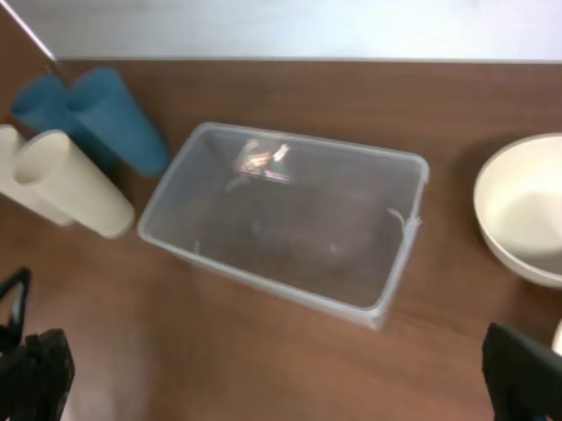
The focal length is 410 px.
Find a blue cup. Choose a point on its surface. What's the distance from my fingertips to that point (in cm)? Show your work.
Where the fingertips would meet: pixel (265, 351), depth ≈ 9.5 cm
Blue cup: pixel (102, 104), depth ≈ 56.5 cm
Forward = object depth − fingertip depth = 56.5 − 9.5 = 47.0 cm
Right of the fingertips ≈ -23.0 cm
Down from the fingertips ≈ -17.0 cm
Distance = √(forward² + right² + down²) = √(47.0² + (-23.0)² + (-17.0)²) = 55.0 cm
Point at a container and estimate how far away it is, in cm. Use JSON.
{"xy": [283, 208], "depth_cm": 57.6}
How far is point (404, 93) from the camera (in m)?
0.620
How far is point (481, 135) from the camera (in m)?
0.542
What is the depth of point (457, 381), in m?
0.405
